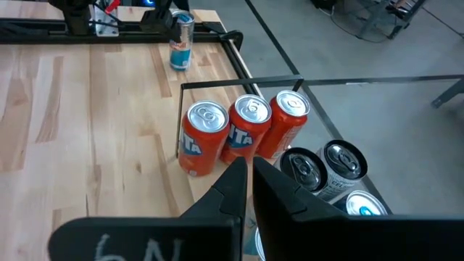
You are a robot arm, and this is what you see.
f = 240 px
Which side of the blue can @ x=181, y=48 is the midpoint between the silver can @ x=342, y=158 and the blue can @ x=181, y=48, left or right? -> right
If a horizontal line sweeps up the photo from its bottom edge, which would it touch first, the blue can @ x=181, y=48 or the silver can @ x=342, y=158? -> the silver can
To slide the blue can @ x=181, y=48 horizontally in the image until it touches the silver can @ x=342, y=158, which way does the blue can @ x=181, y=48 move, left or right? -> right
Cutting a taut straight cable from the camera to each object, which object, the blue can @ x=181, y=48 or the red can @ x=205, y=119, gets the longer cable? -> the blue can
